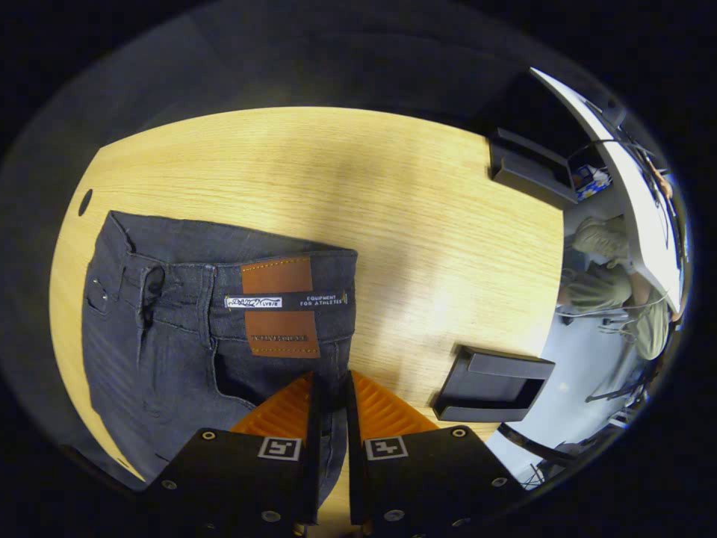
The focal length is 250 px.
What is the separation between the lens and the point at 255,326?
0.437 feet

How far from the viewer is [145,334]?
0.450 feet

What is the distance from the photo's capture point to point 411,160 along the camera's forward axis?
161 mm

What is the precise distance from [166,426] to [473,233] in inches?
12.91

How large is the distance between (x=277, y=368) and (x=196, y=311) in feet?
0.242

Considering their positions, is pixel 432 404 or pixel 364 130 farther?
pixel 364 130

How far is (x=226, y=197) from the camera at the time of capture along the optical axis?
0.155 meters

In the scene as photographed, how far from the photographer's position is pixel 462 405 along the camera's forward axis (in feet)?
0.411

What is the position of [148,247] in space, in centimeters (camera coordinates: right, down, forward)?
(-18.1, -2.3, 14.6)

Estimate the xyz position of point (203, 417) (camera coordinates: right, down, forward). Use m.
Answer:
(-0.119, 0.136, 0.124)

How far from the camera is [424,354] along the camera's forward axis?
0.461ft

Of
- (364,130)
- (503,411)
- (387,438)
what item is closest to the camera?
(387,438)

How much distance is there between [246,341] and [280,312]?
0.034 metres

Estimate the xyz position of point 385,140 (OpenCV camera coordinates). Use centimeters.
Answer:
(2.5, -11.5, 16.4)

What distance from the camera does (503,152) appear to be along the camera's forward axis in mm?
153

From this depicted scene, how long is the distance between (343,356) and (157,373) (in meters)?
0.170

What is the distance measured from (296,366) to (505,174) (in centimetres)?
21.4

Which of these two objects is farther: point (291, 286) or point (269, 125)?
point (269, 125)

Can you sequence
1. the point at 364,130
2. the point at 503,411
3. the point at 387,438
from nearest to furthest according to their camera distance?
the point at 387,438
the point at 503,411
the point at 364,130

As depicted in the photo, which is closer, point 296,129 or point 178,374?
point 178,374

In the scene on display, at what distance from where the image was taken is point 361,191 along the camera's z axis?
0.156 m

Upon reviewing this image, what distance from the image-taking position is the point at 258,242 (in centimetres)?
14.8

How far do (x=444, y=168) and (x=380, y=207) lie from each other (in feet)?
0.219
